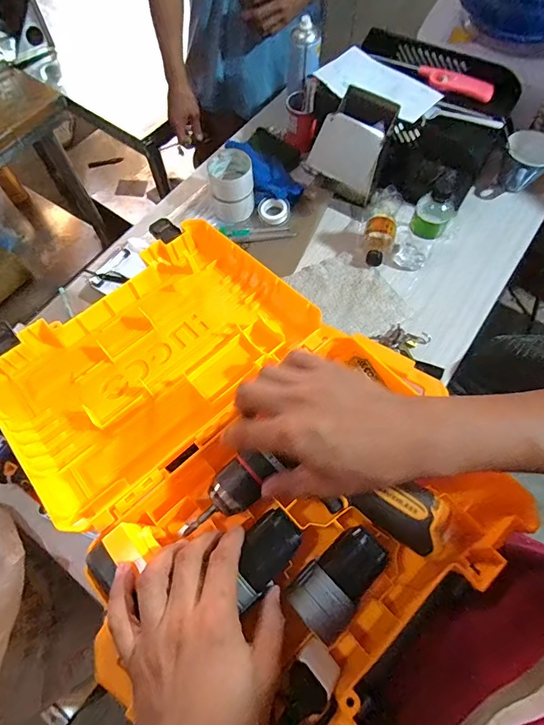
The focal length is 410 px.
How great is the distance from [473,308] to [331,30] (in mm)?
1719

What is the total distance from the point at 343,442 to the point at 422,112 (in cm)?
77.4

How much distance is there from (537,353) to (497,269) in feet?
0.677

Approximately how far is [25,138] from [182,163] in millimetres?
808

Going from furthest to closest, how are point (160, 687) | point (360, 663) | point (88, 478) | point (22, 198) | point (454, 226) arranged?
point (22, 198) > point (454, 226) > point (88, 478) > point (360, 663) > point (160, 687)

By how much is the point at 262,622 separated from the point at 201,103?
1209 millimetres

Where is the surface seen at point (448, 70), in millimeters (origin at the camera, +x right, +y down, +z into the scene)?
(345, -571, 803)

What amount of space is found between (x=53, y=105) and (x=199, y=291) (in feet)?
3.669

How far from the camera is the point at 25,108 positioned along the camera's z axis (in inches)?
45.52

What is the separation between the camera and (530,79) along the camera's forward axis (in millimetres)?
860

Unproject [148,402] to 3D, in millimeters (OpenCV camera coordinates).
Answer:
(-129, 42, 430)

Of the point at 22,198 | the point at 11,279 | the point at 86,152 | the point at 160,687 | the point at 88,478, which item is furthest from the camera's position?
the point at 86,152

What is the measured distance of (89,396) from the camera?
442 mm

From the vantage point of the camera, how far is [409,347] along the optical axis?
2.274 feet

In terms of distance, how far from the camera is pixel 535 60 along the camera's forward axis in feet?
2.710

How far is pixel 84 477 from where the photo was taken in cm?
39.8

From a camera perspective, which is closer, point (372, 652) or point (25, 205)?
point (372, 652)

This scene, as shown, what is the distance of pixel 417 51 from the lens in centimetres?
82.4

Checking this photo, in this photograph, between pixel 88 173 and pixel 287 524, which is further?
pixel 88 173

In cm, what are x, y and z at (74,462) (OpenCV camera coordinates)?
(-19.5, 9.8, 40.6)

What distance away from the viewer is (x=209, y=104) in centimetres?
109.9

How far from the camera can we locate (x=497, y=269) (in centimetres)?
77.6

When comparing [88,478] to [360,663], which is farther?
[88,478]
